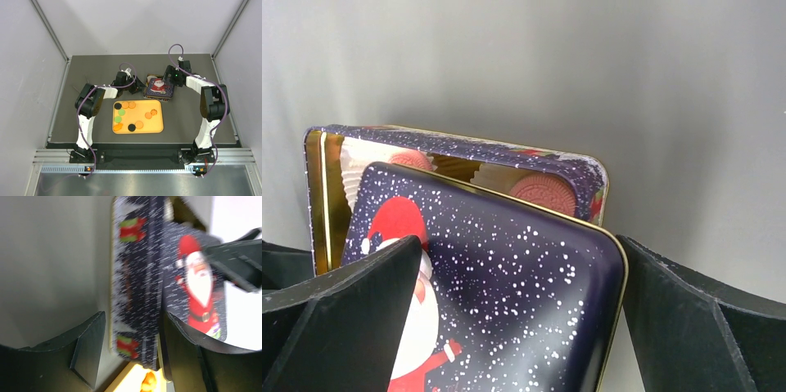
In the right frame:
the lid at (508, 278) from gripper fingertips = 3.3 centimetres
